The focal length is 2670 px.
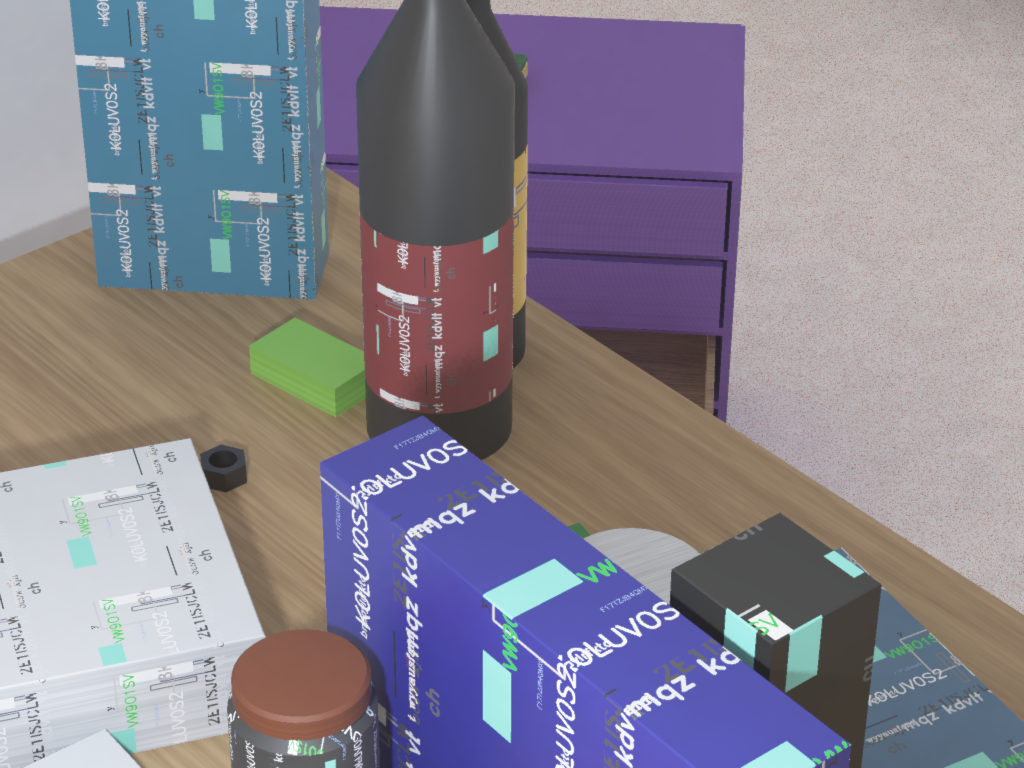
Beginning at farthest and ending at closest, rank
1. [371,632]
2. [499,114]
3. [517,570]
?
1. [499,114]
2. [371,632]
3. [517,570]

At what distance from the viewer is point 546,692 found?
1.166 metres

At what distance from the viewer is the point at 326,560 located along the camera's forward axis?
50.86 inches

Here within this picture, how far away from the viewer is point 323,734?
123.5cm

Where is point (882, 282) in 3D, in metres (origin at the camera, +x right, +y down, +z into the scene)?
(0.470, -0.129, 3.389)

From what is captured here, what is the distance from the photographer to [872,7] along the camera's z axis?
4.006m

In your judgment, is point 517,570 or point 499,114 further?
point 499,114

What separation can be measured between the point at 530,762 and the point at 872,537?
1.277 ft

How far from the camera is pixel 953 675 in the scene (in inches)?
55.14

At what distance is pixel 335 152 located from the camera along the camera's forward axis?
8.861 ft

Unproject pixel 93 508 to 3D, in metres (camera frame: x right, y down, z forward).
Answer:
(-0.226, 0.067, 1.443)

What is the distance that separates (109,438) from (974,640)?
0.525 metres

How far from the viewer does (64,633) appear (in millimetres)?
1358

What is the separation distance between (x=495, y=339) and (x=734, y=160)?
46.86 inches

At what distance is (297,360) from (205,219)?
0.419 ft

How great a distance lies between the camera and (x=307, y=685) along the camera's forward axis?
1245mm

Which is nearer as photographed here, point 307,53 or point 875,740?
point 875,740
